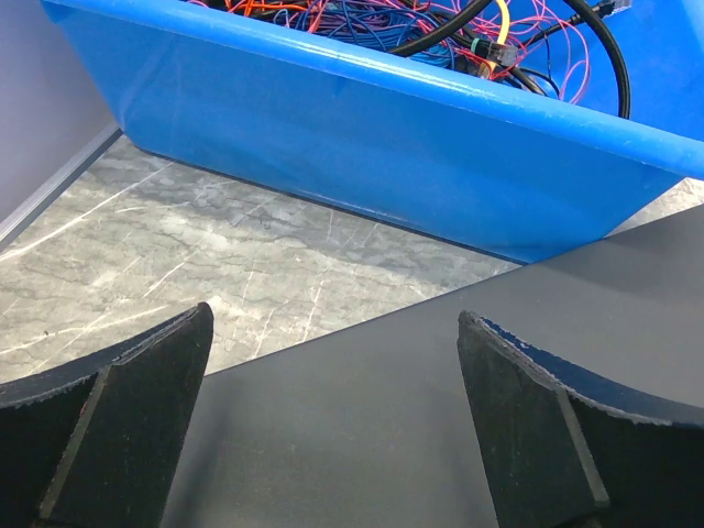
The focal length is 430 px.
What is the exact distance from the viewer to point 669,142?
17.5 centimetres

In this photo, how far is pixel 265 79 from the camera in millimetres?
215

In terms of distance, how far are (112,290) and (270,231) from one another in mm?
99

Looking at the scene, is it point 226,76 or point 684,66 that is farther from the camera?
point 684,66

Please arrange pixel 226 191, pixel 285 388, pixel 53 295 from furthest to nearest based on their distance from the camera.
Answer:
pixel 226 191
pixel 53 295
pixel 285 388

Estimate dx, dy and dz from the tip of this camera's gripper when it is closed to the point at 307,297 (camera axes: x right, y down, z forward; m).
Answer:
(-0.020, 0.001, 0.110)

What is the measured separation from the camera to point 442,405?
0.185 m

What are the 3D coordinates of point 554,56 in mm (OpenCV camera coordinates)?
(184, -189, 384)

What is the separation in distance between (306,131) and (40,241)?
0.177 m

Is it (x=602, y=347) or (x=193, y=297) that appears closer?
(x=602, y=347)

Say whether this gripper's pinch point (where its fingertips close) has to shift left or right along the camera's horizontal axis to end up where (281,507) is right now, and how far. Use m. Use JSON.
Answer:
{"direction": "left", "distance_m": 0.019}

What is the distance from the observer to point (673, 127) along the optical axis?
0.784ft

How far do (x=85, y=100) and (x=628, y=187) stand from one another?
375 mm

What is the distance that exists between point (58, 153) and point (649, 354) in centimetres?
40.3

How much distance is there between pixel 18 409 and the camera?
2.53 inches

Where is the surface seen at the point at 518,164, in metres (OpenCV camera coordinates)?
(0.084, -0.051, 0.214)

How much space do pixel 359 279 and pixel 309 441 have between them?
0.393ft

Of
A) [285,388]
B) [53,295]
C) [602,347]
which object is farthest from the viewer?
[53,295]

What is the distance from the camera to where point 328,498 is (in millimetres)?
159

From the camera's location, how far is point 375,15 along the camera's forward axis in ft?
1.028

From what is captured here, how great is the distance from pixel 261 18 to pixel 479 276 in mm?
228

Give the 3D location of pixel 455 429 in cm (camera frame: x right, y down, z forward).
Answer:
(4.4, 6.8, 17.9)

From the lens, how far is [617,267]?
0.798ft

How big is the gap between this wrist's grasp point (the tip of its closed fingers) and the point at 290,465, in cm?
6.2

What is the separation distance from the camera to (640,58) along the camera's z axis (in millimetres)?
302

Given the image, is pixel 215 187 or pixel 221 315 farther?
pixel 215 187

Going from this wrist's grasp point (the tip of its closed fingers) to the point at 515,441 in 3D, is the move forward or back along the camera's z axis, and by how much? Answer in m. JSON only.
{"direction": "back", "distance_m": 0.052}
